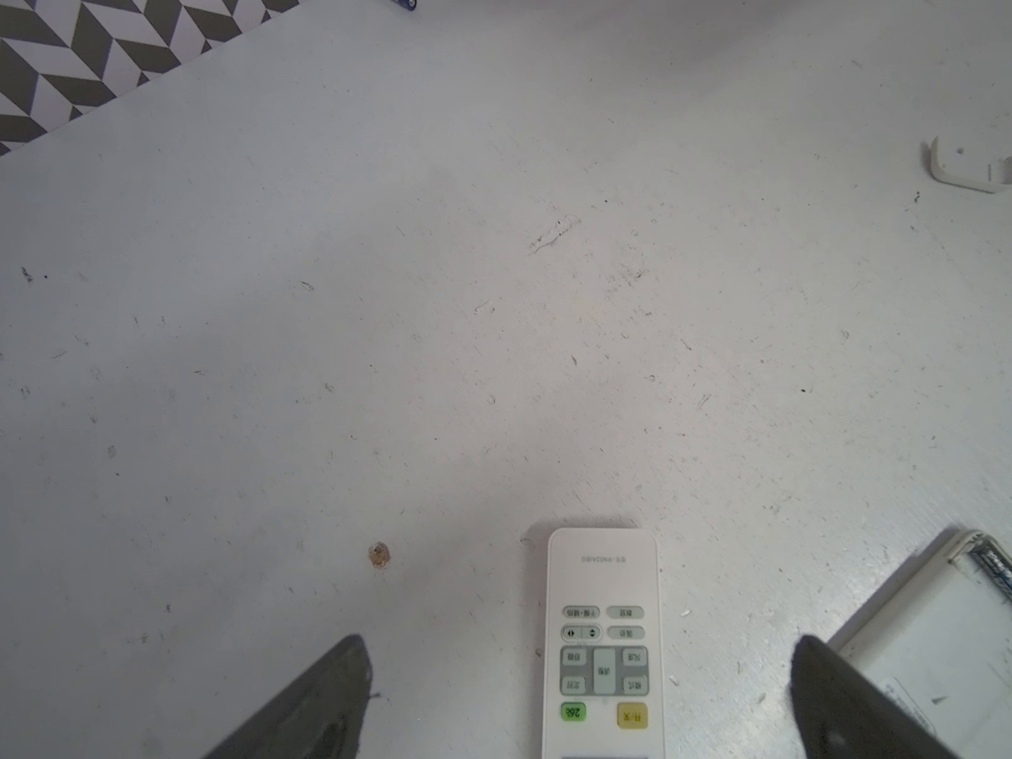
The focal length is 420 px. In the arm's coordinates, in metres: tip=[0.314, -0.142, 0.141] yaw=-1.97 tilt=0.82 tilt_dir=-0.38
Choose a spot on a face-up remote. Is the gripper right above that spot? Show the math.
Face-up remote: at (602, 571)
Going straight down, the gripper lands at: (572, 621)
Offset right in the image ~ 0.014 m
Offset up in the image ~ 0.020 m
Image right, in the arm's axes = (cos(yaw), sin(yaw)) = (cos(-1.97), sin(-1.97)) = (-0.389, -0.921)
Image up, in the arm's axes = (-sin(yaw), cos(yaw)) = (0.921, -0.389)
Move = offset right * image right + offset up * image up = 0.014 * (-0.389, -0.921) + 0.020 * (0.921, -0.389) = (0.013, -0.021) m
Goal = tip + move = (0.314, -0.142) + (0.013, -0.021) = (0.327, -0.163) m
Distance to move = sqrt(0.013**2 + (-0.021)**2) = 0.025 m
Lined up (within 0.02 m)? 0.025 >= 0.02, so no
